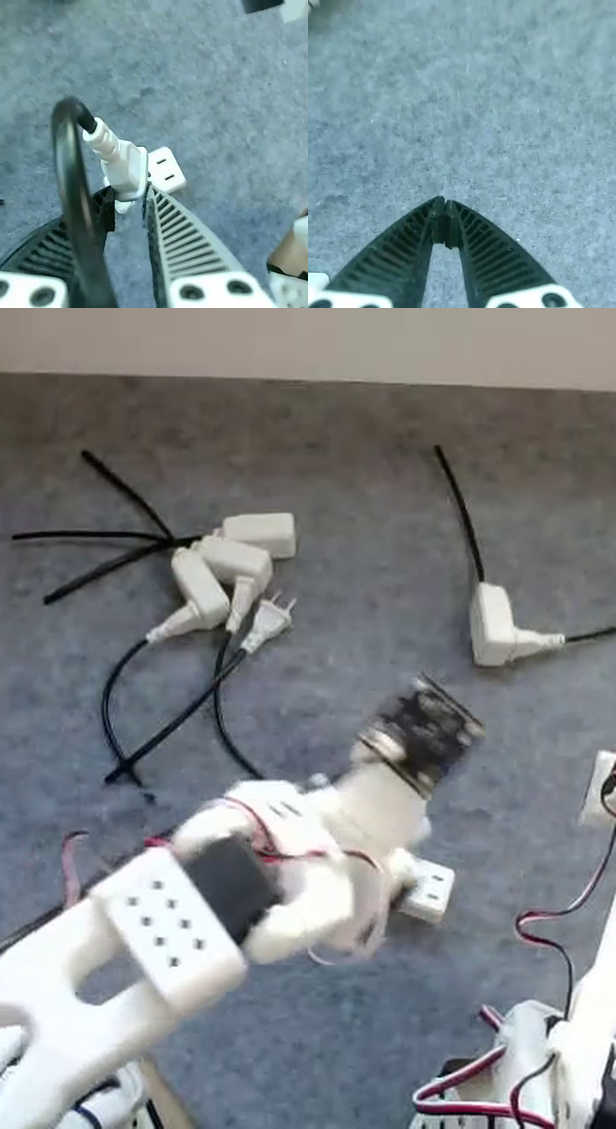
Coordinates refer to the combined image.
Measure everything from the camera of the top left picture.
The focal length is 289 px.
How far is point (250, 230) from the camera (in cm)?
19.9
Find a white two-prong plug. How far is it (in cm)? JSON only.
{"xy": [120, 163], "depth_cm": 11.9}
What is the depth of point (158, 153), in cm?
19.9
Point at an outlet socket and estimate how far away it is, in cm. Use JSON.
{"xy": [167, 169], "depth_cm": 19.7}
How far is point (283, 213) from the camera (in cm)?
20.1
